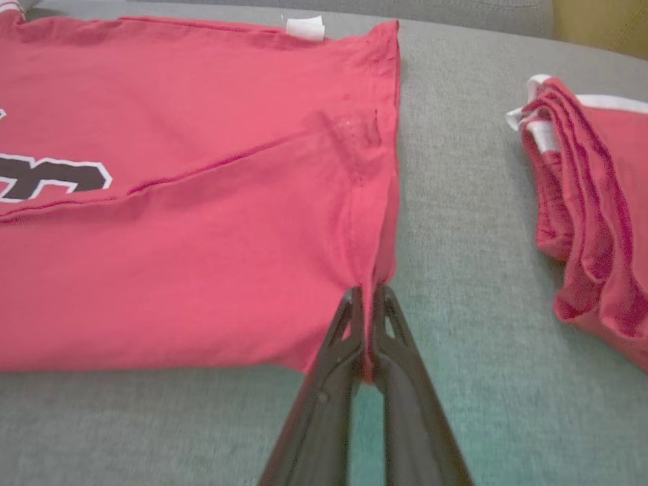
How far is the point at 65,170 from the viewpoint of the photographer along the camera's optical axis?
0.589 feet

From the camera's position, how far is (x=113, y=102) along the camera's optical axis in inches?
8.19

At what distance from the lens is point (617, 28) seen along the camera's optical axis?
14.39 inches

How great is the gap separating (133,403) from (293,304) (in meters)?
0.070

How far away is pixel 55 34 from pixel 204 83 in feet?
0.401

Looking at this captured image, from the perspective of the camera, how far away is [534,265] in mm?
151

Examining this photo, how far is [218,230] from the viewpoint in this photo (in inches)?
6.18

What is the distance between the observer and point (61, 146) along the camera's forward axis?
0.621ft

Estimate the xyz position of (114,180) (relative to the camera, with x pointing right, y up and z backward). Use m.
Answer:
(-0.101, 0.030, -0.174)

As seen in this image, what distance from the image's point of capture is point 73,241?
15.6 centimetres

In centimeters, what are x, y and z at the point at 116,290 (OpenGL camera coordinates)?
(-8.4, -2.0, -14.3)

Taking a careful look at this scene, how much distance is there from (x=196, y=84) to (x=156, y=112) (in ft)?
0.102

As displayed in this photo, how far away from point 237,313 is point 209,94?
0.460ft

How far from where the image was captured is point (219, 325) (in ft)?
0.437

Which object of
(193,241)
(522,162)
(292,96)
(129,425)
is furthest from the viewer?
(292,96)

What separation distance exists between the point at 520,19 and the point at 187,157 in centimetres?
43.1

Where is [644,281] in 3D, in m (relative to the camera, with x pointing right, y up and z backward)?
(0.113, -0.013, -0.102)

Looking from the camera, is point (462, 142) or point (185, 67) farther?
point (185, 67)

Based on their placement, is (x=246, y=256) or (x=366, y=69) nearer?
(x=246, y=256)

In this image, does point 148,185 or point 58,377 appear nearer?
point 58,377

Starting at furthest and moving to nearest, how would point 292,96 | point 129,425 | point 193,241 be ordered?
point 292,96 → point 193,241 → point 129,425

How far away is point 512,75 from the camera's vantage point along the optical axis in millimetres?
237

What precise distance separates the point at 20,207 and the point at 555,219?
247mm
